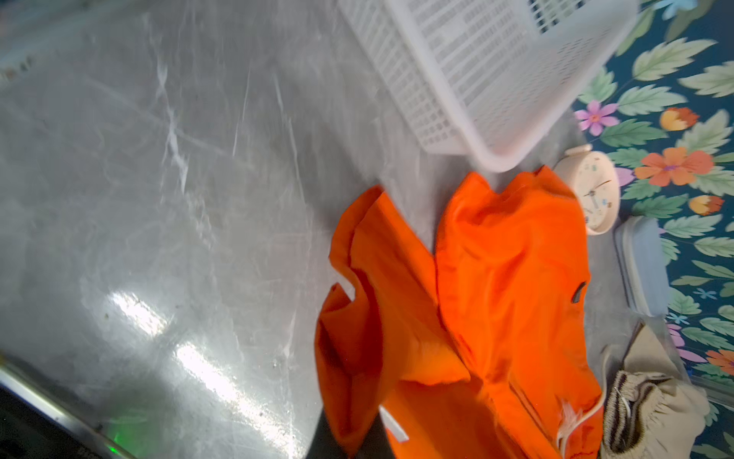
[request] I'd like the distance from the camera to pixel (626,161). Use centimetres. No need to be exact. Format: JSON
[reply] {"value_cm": 47}
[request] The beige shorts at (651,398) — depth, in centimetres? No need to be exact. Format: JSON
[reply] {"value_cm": 46}
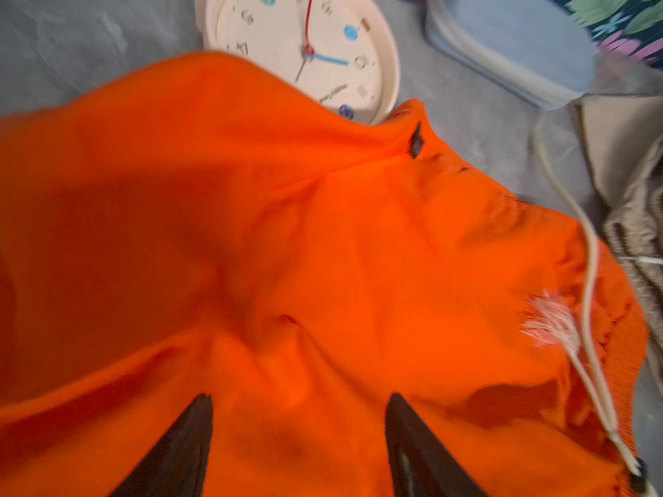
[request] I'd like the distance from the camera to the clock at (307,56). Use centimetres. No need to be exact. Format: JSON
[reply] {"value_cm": 17}
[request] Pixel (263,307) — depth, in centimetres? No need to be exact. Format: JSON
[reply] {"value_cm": 15}
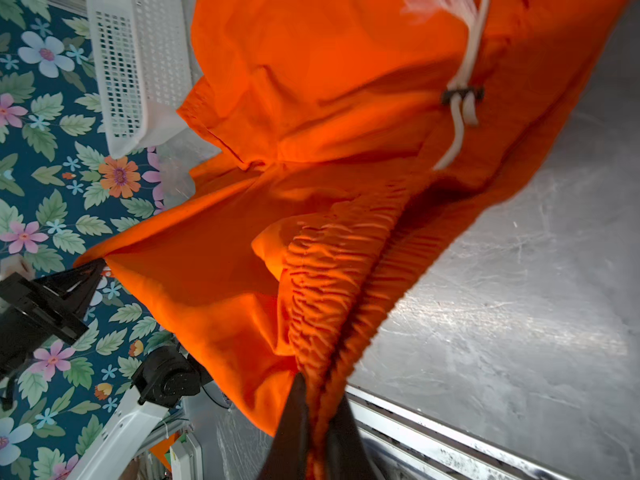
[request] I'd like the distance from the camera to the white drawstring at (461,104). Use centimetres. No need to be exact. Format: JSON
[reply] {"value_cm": 19}
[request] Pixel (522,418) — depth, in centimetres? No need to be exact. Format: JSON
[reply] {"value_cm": 23}
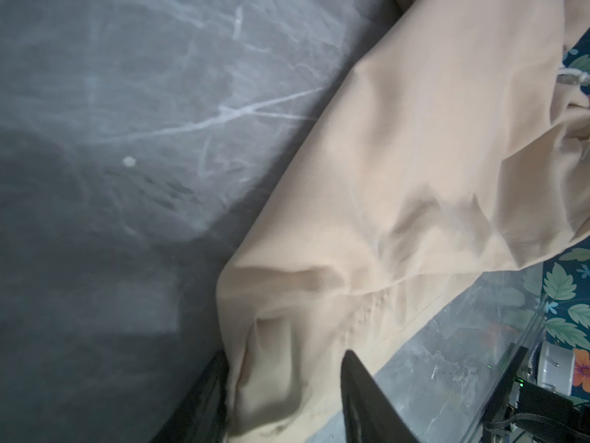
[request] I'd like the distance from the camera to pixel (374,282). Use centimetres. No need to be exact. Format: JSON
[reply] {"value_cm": 13}
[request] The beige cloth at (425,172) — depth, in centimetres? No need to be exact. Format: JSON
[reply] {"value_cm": 15}
